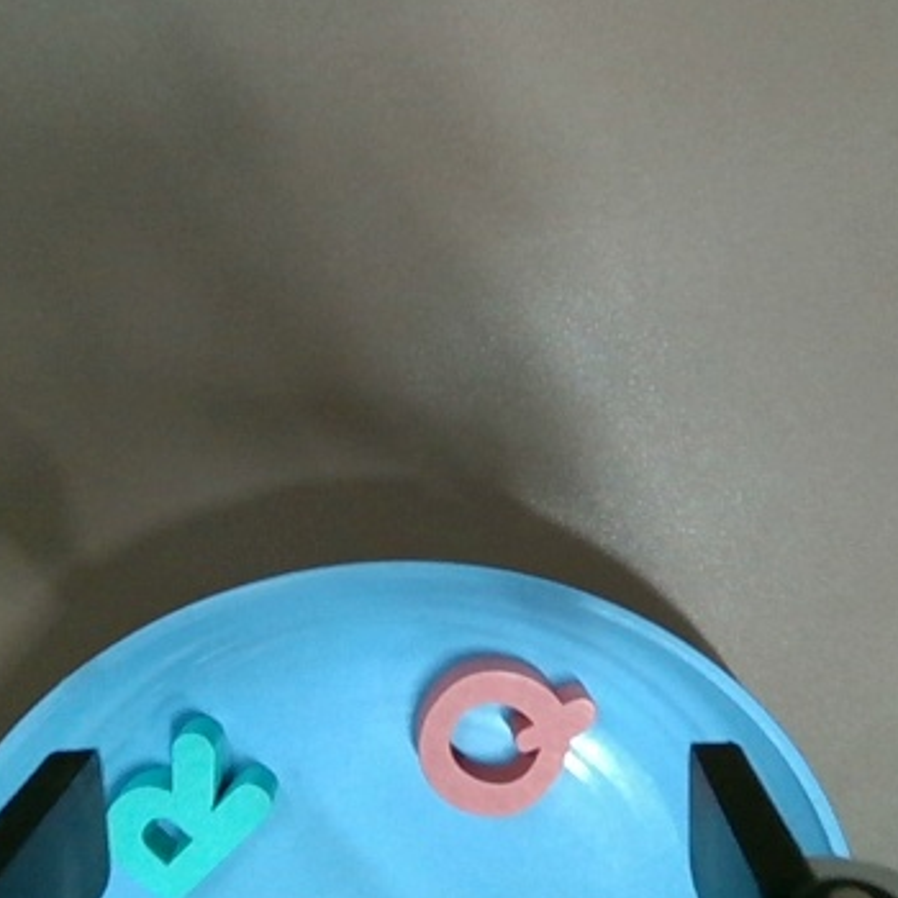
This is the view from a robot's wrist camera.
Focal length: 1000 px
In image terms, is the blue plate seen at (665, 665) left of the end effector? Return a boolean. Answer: False
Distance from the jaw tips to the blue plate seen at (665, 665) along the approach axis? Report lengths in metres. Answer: 0.034 metres.
